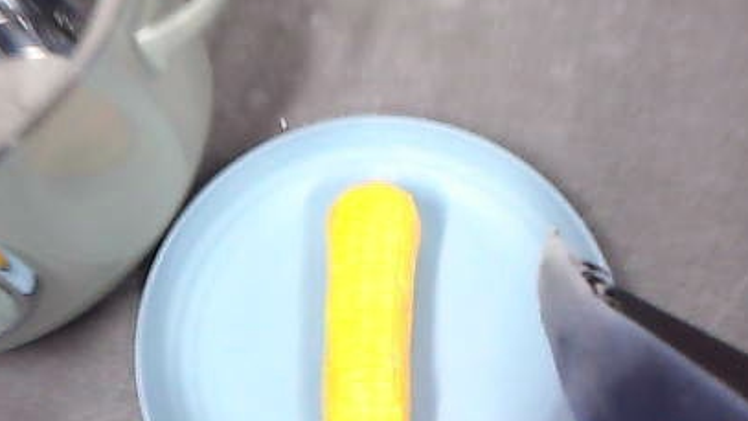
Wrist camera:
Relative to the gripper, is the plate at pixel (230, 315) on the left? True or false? True.
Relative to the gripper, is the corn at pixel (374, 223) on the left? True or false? False.
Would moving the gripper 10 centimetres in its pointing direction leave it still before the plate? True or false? True.
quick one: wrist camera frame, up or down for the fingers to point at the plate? Looks like down.
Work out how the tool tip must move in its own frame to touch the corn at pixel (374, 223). Move the gripper 4.9 centimetres right, 9.7 centimetres down and 19.4 centimetres forward.
